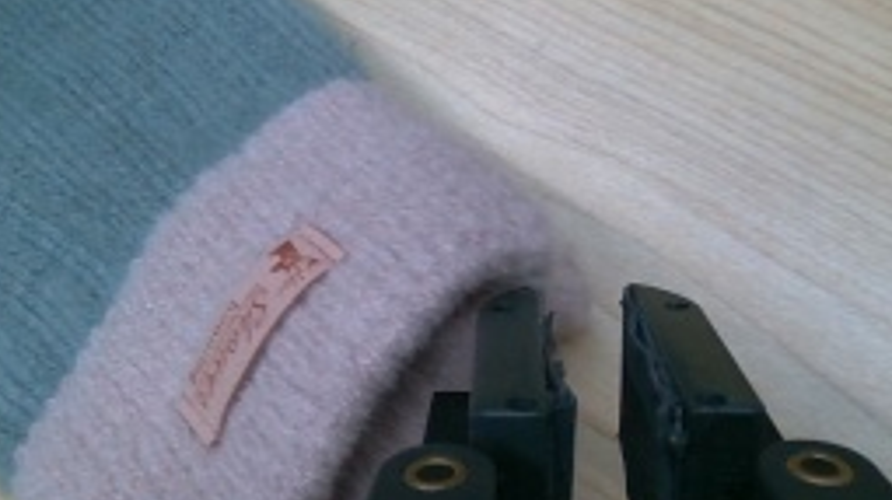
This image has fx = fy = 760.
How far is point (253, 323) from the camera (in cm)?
10.0
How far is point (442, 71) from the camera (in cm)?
15.7
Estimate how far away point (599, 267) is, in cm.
14.1
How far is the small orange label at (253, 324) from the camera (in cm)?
10.2
